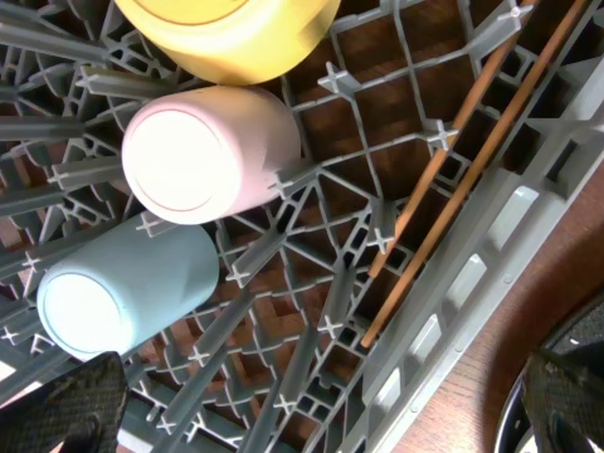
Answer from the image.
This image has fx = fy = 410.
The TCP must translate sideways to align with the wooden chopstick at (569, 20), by 10 centimeters to the right.
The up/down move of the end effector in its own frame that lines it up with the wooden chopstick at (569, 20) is 8 centimeters up.
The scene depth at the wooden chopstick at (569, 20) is 17 centimeters.
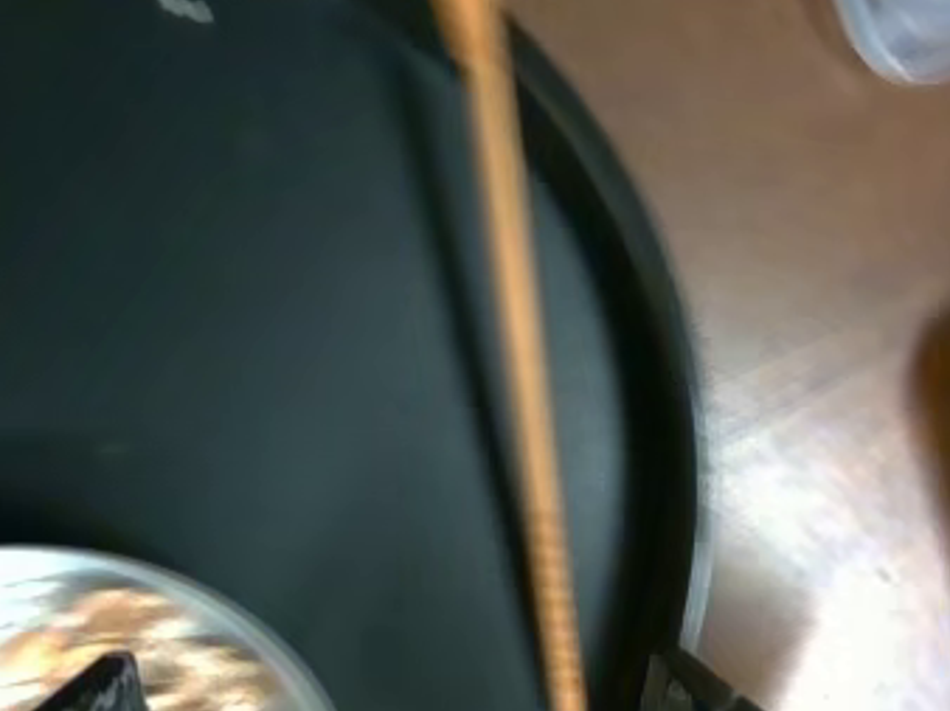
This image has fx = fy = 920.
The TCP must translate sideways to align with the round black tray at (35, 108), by 9 centimeters to the left.
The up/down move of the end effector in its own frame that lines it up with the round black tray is 3 centimeters up.
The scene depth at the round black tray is 23 centimeters.
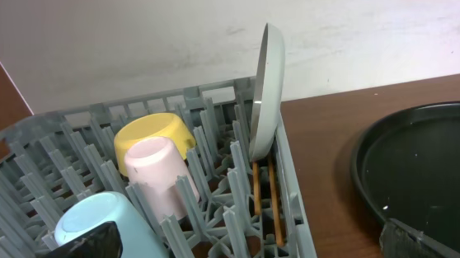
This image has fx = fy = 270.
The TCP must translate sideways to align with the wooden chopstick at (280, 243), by 3 centimeters to the right.
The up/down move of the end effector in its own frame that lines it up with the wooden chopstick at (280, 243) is 13 centimeters down.
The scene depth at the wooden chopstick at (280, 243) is 26 centimeters.
